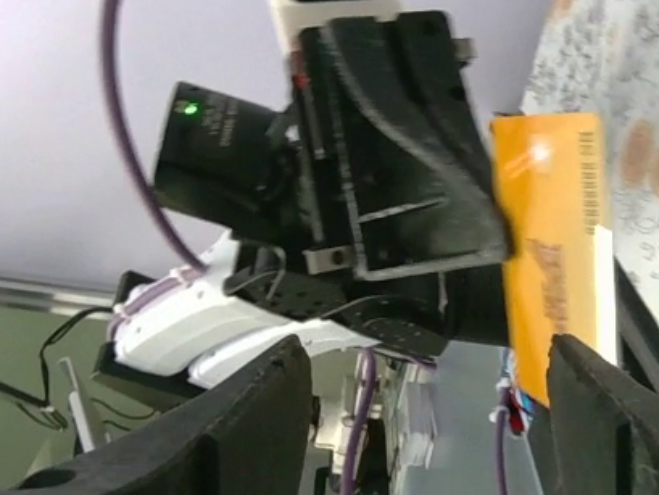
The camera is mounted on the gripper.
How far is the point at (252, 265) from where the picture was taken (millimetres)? Estimated at 421 millimetres.
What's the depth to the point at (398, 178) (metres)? 0.26 metres or so.
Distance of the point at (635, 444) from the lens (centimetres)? The camera is 8 centimetres from the point at (635, 444).
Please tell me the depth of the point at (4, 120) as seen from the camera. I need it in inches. I'd estimate 29 inches.
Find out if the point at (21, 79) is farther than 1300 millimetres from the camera No.
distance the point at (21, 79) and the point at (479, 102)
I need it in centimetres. Close to 45 centimetres.
